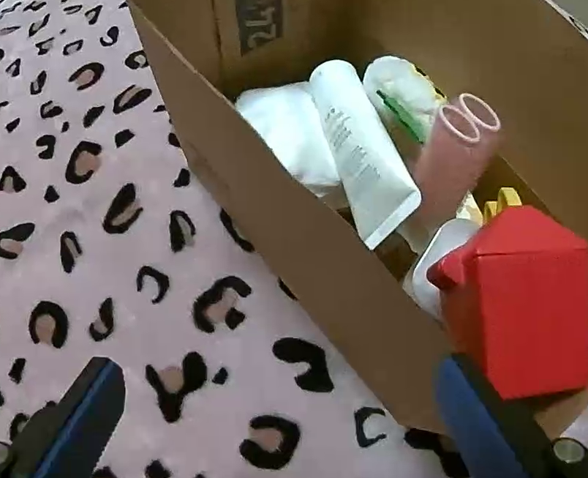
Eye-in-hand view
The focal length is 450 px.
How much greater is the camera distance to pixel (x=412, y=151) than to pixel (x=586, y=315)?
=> Around 9.0 centimetres.
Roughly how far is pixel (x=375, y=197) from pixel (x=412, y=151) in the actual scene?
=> Around 2.9 centimetres.
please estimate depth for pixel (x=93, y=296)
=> Around 27.8 centimetres.
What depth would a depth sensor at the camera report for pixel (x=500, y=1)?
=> Around 18.1 centimetres.
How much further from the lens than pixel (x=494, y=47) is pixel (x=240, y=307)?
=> Around 7.8 centimetres.
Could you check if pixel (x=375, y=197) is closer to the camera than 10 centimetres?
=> No.
